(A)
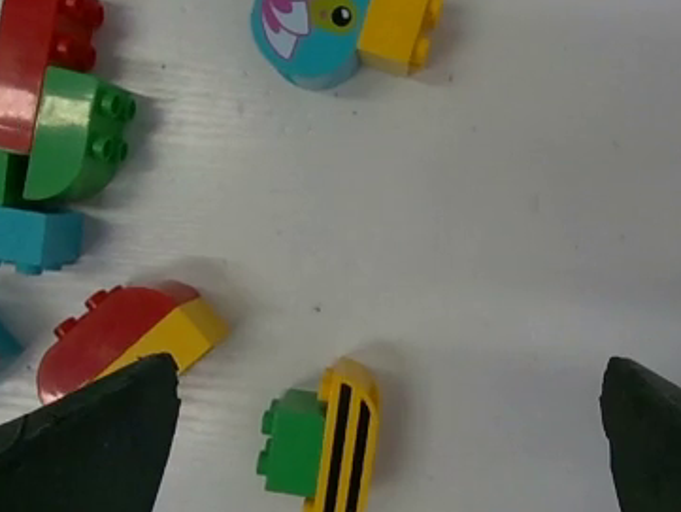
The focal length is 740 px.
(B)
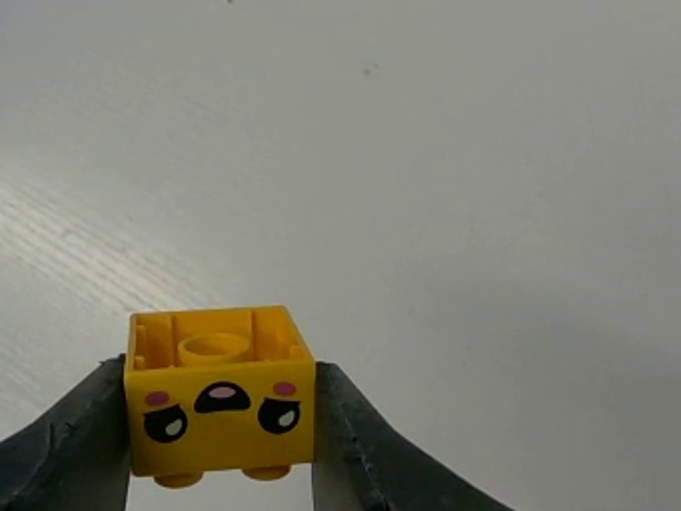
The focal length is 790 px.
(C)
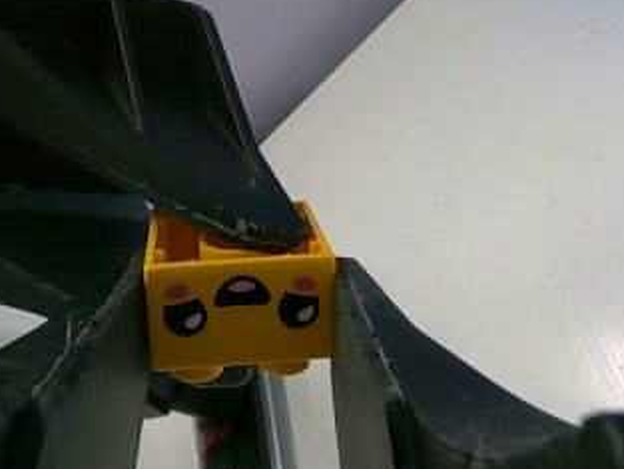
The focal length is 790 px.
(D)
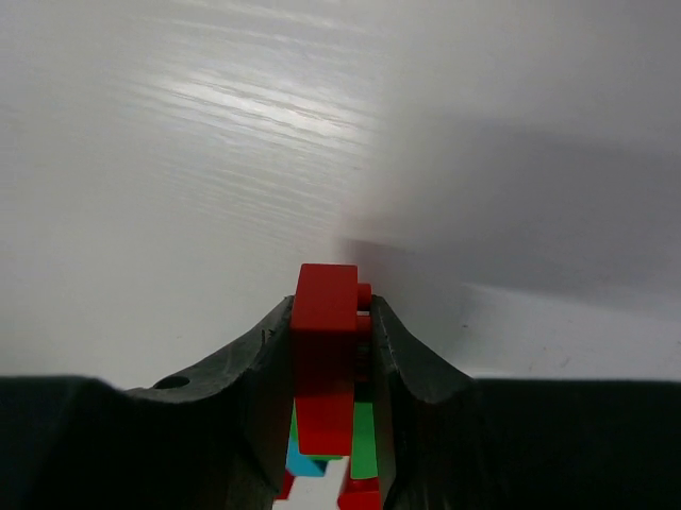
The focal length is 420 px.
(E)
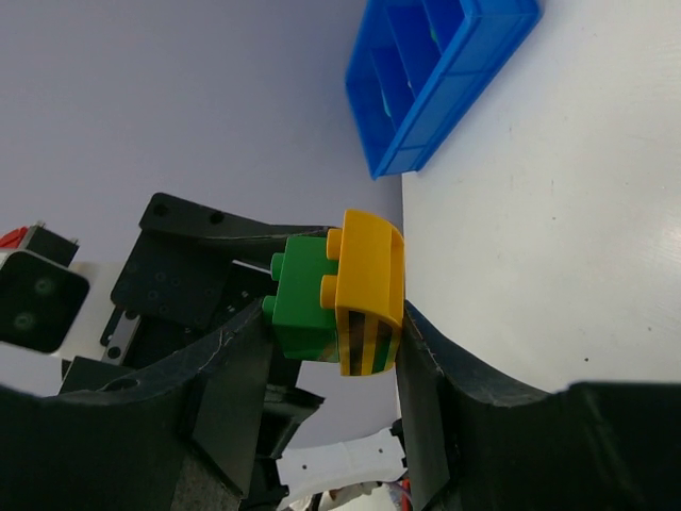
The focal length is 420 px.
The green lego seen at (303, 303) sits 12cm from the camera.
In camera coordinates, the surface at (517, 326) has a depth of 53cm.
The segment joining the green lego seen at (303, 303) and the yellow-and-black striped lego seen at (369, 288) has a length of 2cm.
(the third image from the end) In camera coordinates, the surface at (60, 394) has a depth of 8cm.
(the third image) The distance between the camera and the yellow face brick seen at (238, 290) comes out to 14cm.
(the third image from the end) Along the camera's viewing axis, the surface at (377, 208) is 65cm out.
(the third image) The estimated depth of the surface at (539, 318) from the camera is 49cm.
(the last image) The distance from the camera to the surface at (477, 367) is 9cm.
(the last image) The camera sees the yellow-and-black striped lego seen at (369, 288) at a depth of 11cm.
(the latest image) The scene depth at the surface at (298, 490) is 54cm.
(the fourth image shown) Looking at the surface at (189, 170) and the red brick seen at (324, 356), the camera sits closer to the red brick seen at (324, 356).
